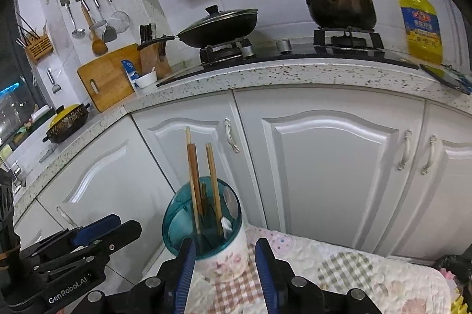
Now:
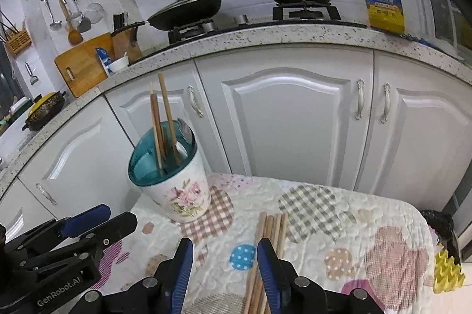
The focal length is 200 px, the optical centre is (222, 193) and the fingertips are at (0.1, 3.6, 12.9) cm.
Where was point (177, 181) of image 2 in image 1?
[220, 257]
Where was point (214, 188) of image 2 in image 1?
[252, 246]
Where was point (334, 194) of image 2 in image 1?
[372, 264]
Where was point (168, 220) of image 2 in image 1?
[202, 277]
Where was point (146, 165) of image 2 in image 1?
[181, 222]
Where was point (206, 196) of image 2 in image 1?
[245, 260]
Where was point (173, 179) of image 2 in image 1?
[216, 256]
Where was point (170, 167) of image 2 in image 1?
[211, 234]
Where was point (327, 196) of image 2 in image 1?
[365, 266]
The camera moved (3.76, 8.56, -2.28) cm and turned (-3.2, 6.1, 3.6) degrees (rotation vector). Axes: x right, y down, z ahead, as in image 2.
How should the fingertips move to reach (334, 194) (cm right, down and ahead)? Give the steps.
Same point in image 1: (372, 264)
Lens distortion: too large to triangulate
Depth ≈ 30.0 cm
Right of the camera ≈ 19.0 cm
Down from the camera ≈ 0.1 cm
From the fingertips = (right, down, depth) − fingertips = (19.0, 0.1, 30.0) − (0.1, 3.6, 12.9) = (18.9, -3.5, 17.1) cm
Between the fingers? no
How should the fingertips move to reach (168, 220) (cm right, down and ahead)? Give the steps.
Same point in image 1: (202, 277)
Lens distortion: too large to triangulate
Depth ≈ 36.8 cm
Right of the camera ≈ -10.2 cm
Down from the camera ≈ 5.1 cm
From the fingertips = (right, down, depth) − fingertips = (-10.2, 5.1, 36.8) − (0.1, 3.6, 12.9) = (-10.3, 1.5, 23.9) cm
Between the fingers? no
